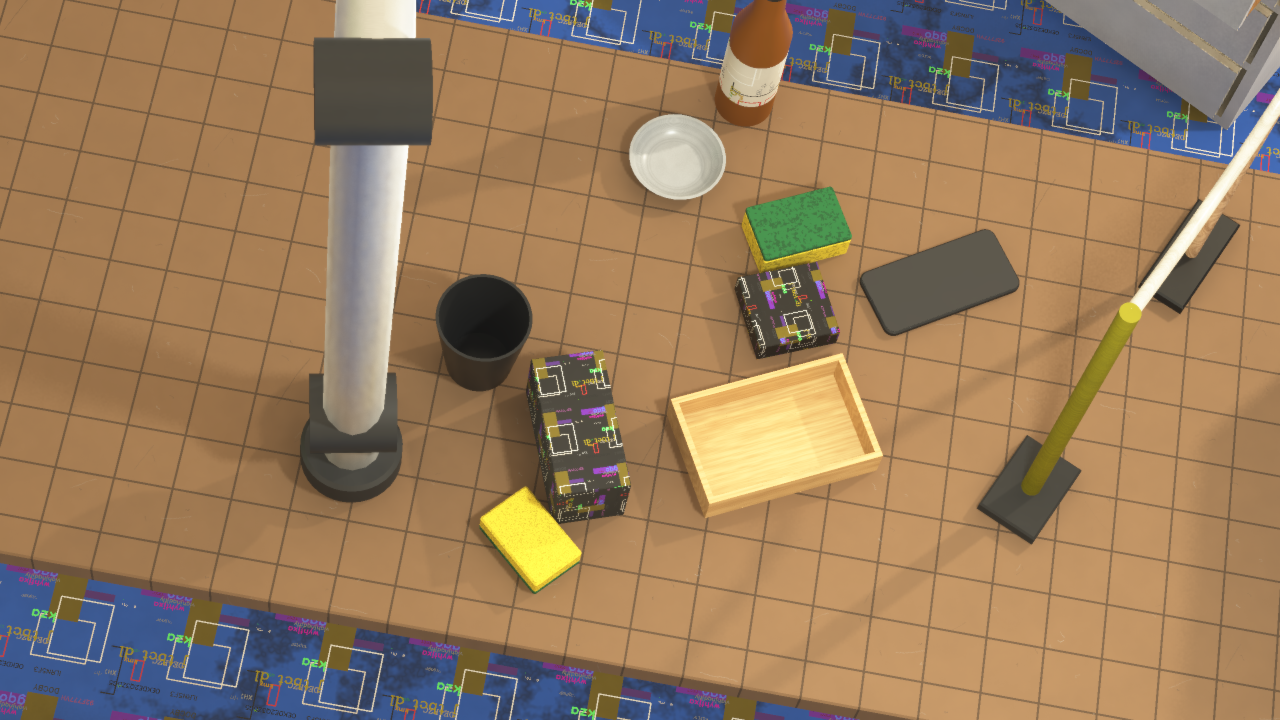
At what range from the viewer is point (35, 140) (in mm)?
2945

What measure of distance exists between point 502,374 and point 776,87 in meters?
0.418

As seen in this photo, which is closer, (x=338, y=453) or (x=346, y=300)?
(x=346, y=300)

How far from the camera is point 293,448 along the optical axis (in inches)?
111.57

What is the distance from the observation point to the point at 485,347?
289.5 centimetres

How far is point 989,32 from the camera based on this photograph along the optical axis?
163.57 inches

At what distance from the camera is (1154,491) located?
2.908 metres

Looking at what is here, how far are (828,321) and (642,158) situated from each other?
258 millimetres

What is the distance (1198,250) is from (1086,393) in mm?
392

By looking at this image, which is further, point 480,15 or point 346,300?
point 480,15

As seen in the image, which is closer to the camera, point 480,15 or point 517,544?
point 517,544

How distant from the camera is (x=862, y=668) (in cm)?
279.8

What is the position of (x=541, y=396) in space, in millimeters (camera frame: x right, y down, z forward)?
(-92, 34, 2802)

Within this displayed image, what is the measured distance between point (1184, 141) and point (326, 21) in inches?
59.71

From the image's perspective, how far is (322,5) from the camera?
9.988ft

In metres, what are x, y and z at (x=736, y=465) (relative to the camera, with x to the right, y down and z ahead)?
(0.093, 0.101, 2.870)

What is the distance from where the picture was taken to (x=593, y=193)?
9.790 ft
